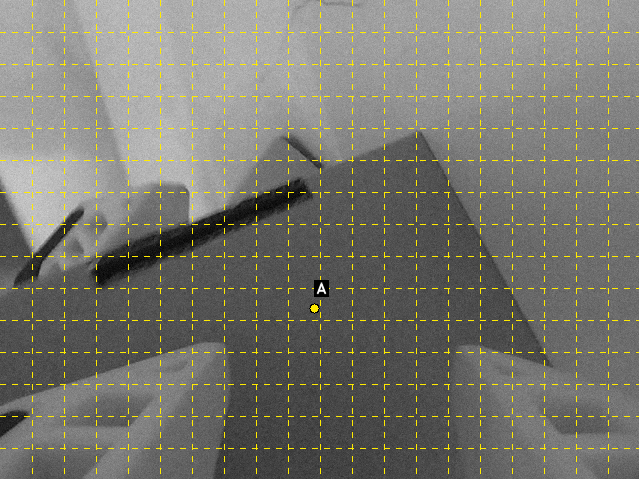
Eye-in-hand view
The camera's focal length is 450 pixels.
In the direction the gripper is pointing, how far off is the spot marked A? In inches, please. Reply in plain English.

I'd say 1.0 inches.

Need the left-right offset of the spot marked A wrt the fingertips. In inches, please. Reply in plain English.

0.3 inches to the left to line up with the spot marked A.

